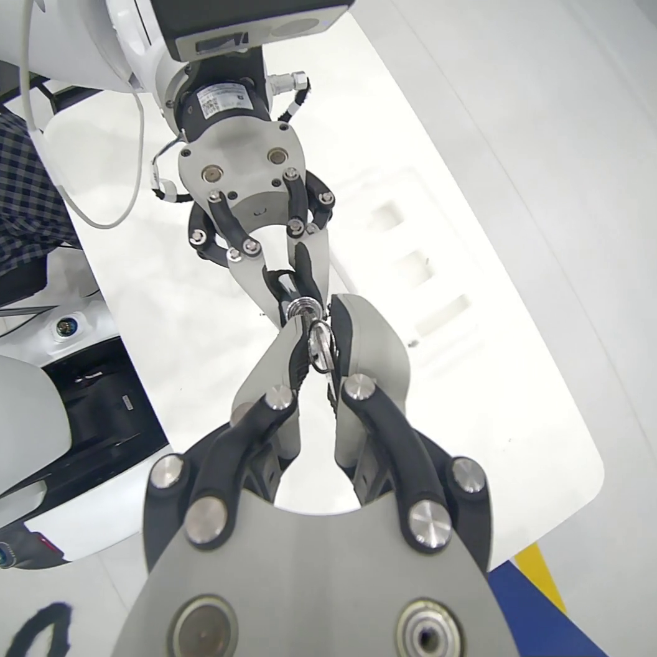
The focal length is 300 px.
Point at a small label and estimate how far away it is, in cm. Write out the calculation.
Position in the image: (222, 99)
Edges: (199, 104), (247, 93)
Size in the image = √((247 − 199)² + (104 − 93)²) = 49 px
True size ≈ 3.0 cm
Distance from the camera = focal length × true size / size in the image = 300 × 3.0 / 49 = 18.4 cm
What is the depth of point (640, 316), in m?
1.168
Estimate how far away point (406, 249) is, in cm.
46.2
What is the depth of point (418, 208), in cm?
47.4
